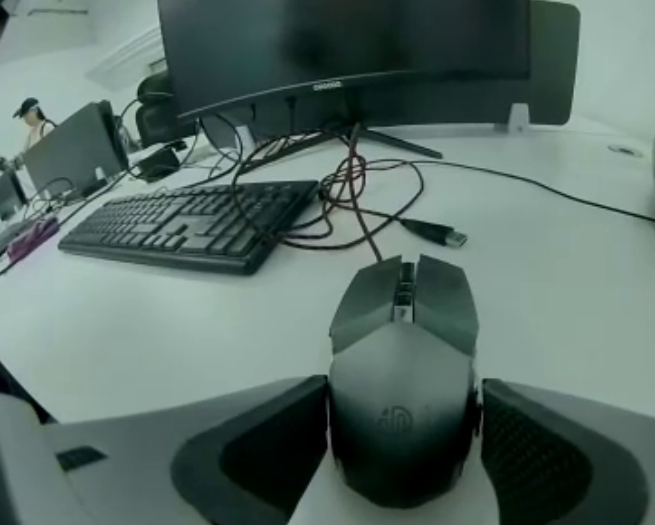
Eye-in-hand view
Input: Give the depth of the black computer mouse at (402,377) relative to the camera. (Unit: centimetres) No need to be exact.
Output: 8
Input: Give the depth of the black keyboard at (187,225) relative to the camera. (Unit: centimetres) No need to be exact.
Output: 27
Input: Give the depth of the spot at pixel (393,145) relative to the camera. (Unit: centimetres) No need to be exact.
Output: 41
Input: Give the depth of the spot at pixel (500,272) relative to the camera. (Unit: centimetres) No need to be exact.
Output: 15
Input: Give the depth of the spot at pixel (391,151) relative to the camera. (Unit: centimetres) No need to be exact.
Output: 40
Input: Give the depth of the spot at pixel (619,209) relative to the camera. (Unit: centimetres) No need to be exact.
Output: 16
